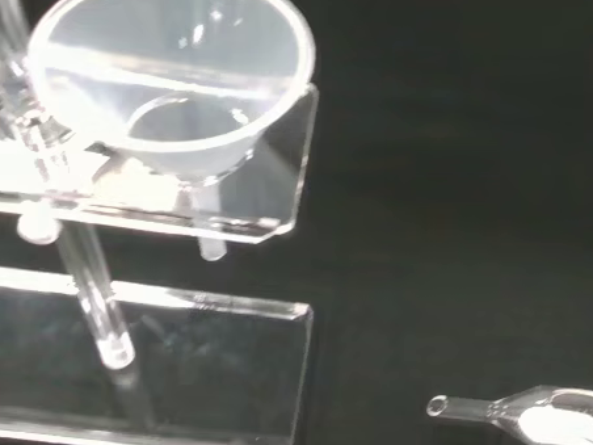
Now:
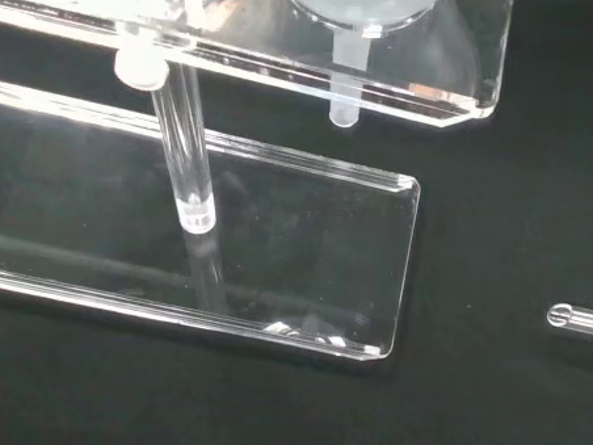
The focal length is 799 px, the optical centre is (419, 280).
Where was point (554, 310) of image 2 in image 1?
[432, 402]
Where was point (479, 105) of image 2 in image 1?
[282, 223]
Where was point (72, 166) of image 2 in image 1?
[12, 323]
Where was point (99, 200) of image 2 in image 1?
[34, 349]
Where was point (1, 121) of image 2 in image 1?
out of view
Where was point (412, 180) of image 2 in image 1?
[306, 307]
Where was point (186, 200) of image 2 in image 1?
[105, 338]
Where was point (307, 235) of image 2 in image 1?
[216, 361]
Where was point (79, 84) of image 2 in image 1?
[19, 257]
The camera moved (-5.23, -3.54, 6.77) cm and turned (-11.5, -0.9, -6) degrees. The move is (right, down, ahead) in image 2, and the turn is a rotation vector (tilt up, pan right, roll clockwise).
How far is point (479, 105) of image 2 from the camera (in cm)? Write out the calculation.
Match in image 1: (282, 223)
Lens distortion: small
Without the rotation = (282, 223) rotated by (11.5, 0.9, 6) degrees = (306, 44)
Disparity in x = 306 − 479 = -173 px
Pixels from centre = 306 − 419 = -113 px
Depth = (focal length × move right − pixels from centre × move ahead) / disparity = (799 × (-5.23) − (-113) × 6.77) / (-173) = (-4178.77 − (-765.01)) / (-173) = -3413.76 / (-173) = 19.7 cm
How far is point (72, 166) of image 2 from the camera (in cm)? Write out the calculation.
Match in image 1: (12, 323)
Lens distortion: small
Without the rotation = (12, 323) rotated by (11.5, 0.9, 6) degrees = (28, 120)
Disparity in y = 120 − 166 = -46 px
Pixels from centre = 120 − 280 = -160 px
Depth = (focal length × move down − pixels from centre × move ahead) / disparity = (799 × (-3.54) − (-160) × 6.77) / (-46) = (-2828.46 − (-1083.2)) / (-46) = -1745.26 / (-46) = 37.9 cm
